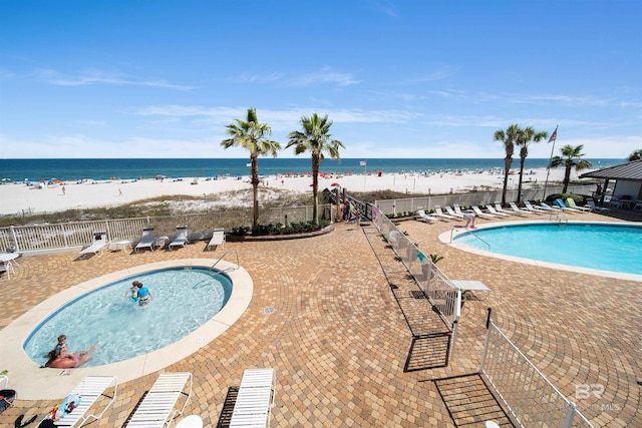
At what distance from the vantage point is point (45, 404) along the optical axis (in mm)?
4676

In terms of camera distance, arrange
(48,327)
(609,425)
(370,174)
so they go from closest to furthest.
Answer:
(609,425)
(48,327)
(370,174)

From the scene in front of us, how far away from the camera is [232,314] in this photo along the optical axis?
7.35 m

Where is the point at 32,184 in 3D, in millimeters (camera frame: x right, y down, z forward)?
(-50728, -5117, 46656)

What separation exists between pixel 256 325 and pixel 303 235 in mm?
8264

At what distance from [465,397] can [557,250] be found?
14.8 meters

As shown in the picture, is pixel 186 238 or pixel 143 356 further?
pixel 186 238

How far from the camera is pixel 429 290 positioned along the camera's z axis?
321 inches

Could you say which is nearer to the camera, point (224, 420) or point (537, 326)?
point (224, 420)

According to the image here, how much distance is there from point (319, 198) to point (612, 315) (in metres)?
19.9

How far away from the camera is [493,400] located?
4.77 m

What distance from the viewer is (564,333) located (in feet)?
21.6

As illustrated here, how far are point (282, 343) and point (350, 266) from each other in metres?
5.04

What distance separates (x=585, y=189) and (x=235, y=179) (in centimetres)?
5695

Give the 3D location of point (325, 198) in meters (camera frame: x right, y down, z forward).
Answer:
(0.38, -1.27, 22.42)

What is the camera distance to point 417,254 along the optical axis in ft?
29.6

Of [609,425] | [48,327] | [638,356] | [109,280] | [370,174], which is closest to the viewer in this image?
[609,425]

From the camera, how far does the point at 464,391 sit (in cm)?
496

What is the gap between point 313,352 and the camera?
5.89m

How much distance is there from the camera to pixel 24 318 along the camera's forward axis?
7.21 m

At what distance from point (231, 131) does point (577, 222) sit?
2389 centimetres

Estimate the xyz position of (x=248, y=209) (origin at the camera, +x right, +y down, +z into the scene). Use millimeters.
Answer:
(-4269, -236, 15570)

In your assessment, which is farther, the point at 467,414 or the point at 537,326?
the point at 537,326
